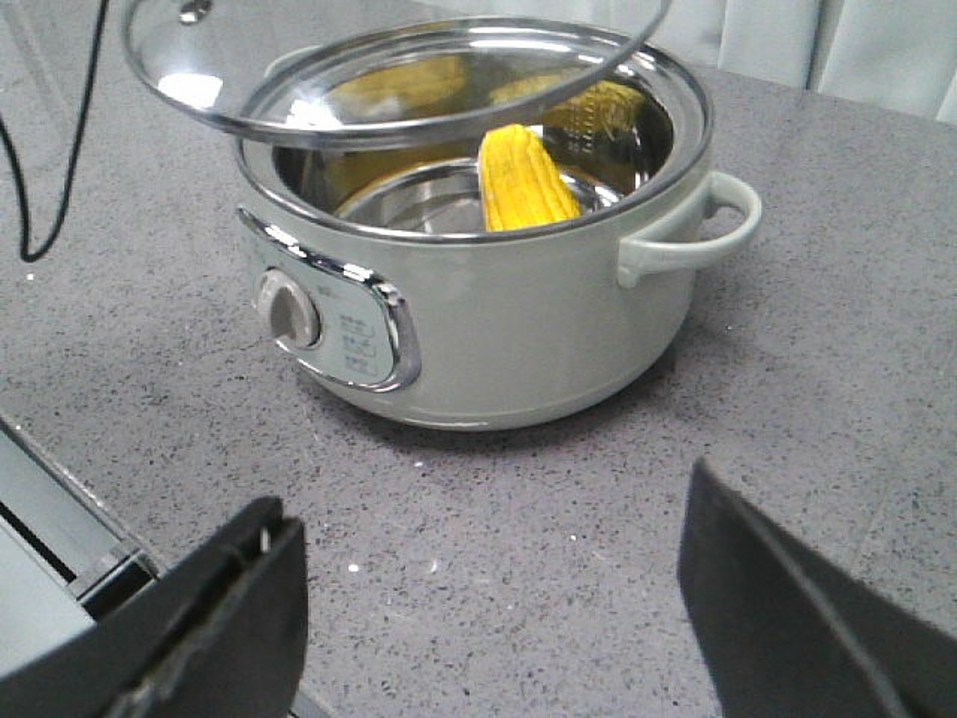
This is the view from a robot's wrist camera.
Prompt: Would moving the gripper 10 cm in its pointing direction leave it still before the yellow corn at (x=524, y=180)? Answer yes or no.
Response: yes

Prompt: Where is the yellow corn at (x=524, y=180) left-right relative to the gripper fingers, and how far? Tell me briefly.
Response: 2.2 cm right, roughly.

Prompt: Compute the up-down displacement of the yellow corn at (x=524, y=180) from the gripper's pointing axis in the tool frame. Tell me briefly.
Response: It's 1.3 cm up.

